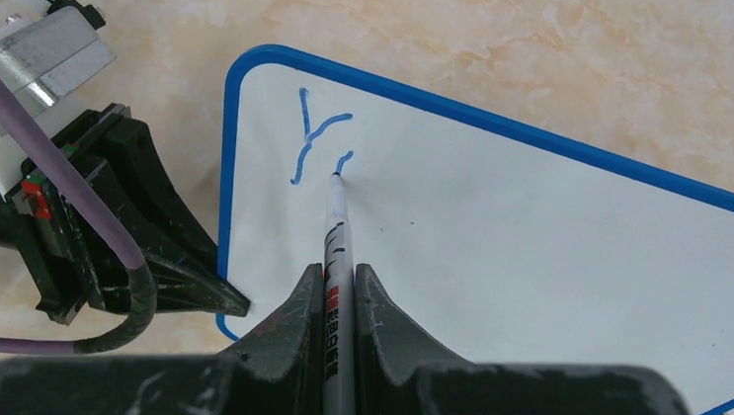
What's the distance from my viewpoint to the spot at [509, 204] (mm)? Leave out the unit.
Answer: 174
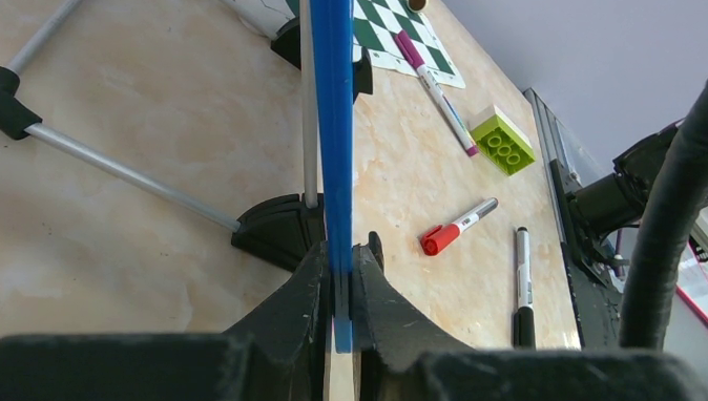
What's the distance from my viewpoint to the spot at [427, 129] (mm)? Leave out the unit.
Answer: 397
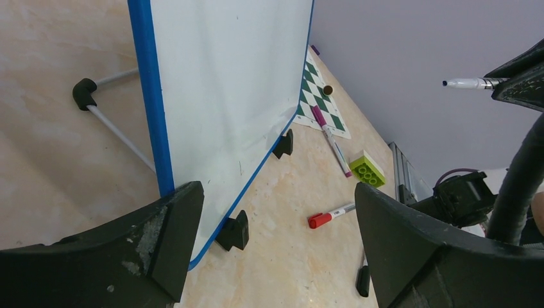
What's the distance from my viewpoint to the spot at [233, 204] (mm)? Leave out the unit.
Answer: 224
